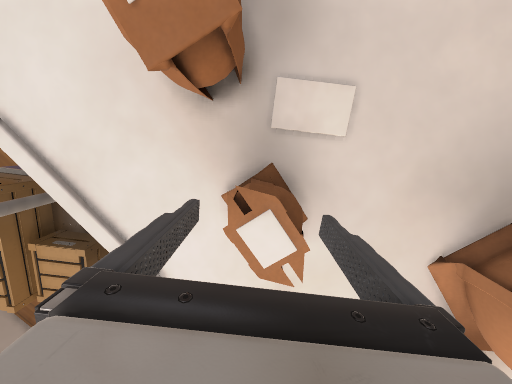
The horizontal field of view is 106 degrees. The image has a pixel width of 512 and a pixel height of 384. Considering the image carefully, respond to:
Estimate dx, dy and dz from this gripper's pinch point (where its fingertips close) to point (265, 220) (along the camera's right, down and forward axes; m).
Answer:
(0.007, 0.008, 0.031)

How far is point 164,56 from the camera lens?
16.4 centimetres

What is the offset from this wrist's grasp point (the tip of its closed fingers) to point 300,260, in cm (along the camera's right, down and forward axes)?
(5.3, 6.1, 4.4)

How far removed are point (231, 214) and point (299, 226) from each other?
0.329 feet

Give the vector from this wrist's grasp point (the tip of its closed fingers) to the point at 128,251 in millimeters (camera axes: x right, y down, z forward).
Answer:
(-71, 4, -104)

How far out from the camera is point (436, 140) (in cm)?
33.5

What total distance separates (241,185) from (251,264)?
0.496 ft

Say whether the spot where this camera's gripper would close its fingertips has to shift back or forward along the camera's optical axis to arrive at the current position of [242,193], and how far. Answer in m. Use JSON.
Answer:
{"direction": "forward", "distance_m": 0.025}

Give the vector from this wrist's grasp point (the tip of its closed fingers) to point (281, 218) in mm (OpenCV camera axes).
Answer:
(27, 5, 31)

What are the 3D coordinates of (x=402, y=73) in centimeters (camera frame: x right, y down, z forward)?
(23.5, -19.0, 31.3)

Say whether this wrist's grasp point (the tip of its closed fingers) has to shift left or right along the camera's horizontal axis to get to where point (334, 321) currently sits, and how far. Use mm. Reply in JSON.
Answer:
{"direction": "right", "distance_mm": 21}

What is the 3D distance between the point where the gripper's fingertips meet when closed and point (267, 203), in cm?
3.2

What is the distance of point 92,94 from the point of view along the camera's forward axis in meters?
0.33

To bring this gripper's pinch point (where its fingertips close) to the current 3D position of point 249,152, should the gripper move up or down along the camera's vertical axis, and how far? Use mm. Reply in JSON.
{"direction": "up", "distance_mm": 98}

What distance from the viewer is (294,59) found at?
31.2cm

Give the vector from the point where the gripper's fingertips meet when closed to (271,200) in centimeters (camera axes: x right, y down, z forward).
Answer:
(1.4, -1.7, 2.6)

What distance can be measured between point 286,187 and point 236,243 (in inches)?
6.11

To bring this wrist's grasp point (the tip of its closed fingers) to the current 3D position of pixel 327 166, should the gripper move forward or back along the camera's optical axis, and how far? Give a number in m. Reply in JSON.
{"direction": "forward", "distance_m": 0.144}

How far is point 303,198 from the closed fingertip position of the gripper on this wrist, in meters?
0.18

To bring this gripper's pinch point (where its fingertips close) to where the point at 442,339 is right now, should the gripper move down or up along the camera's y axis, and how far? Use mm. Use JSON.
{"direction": "down", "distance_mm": 19}
